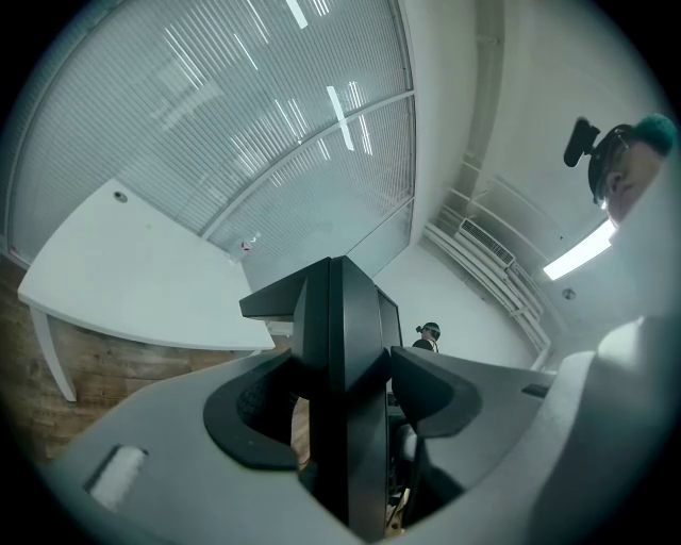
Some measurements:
The vector from the surface at (422, 217) to the surface at (311, 220) has a length of 193 cm.
Looking at the surface at (408, 208) and the surface at (311, 220), the camera sits closer to the surface at (311, 220).
Between the surface at (396, 137) and the surface at (422, 217), the one closer to the camera is the surface at (396, 137).
In camera coordinates, the surface at (472, 292) has a depth of 253 cm.
As for the surface at (415, 293) and the surface at (300, 153), the farther away is the surface at (415, 293).
The estimated distance from the surface at (396, 137) to the surface at (472, 292) is 292 cm.
In the real scene, the surface at (408, 208) and the surface at (415, 293) are separated by 146 cm, point to point.
